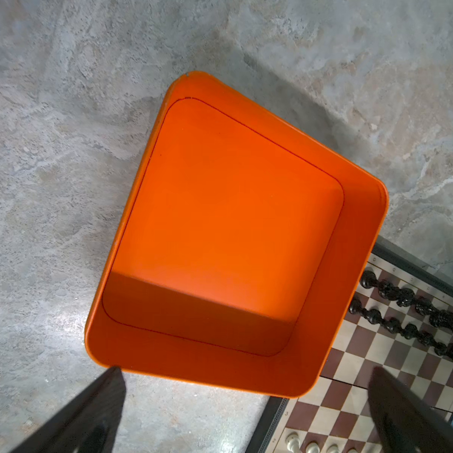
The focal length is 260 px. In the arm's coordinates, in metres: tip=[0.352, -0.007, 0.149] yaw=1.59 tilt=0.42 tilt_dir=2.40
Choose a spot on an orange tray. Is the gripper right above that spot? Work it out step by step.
Orange tray: at (252, 219)
Spot straight below the gripper: (197, 268)
Error right in the picture ≈ 0.051 m
Error up in the picture ≈ 0.038 m
Picture right, in the arm's axes = (cos(yaw), sin(yaw)) = (cos(1.59), sin(1.59)) = (-0.019, 1.000)
Picture up, in the arm's axes = (-sin(yaw), cos(yaw)) = (-1.000, -0.019)
Move = error right * picture right + error up * picture up = 0.051 * (-0.019, 1.000) + 0.038 * (-1.000, -0.019) = (-0.039, 0.050) m
Target = tip + move = (0.352, -0.007) + (-0.039, 0.050) = (0.313, 0.043) m
Distance to move = sqrt((-0.039)^2 + 0.050^2) = 0.063 m
Lined up (within 0.02 m)? 0.063 >= 0.02, so no
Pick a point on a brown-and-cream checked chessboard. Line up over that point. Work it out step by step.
Brown-and-cream checked chessboard: at (330, 419)
Spot straight below the gripper: (197, 268)
Error right in the picture ≈ 0.142 m
Error up in the picture ≈ -0.177 m
Picture right, in the arm's axes = (cos(yaw), sin(yaw)) = (cos(1.59), sin(1.59)) = (-0.019, 1.000)
Picture up, in the arm's axes = (-sin(yaw), cos(yaw)) = (-1.000, -0.019)
Move = error right * picture right + error up * picture up = 0.142 * (-0.019, 1.000) + (-0.177) * (-1.000, -0.019) = (0.174, 0.145) m
Target = tip + move = (0.352, -0.007) + (0.174, 0.145) = (0.526, 0.138) m
Distance to move = sqrt(0.174^2 + 0.145^2) = 0.226 m
Lined up to begin with (within 0.02 m)? 0.226 >= 0.02, so no
